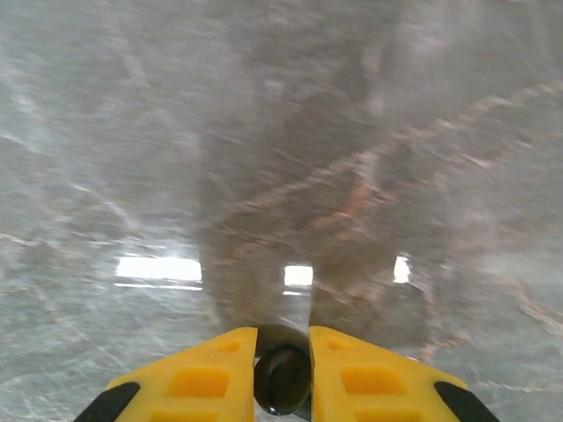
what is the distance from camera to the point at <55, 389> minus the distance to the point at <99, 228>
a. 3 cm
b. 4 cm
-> a
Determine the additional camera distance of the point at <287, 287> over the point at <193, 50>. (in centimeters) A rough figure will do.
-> 2 cm
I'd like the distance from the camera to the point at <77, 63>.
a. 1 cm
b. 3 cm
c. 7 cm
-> c
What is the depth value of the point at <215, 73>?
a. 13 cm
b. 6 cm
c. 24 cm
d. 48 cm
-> b
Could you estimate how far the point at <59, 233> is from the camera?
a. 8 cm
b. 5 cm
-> a
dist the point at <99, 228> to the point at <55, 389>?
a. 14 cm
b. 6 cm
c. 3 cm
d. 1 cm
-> b
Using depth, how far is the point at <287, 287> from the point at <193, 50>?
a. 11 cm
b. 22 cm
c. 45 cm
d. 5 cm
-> d
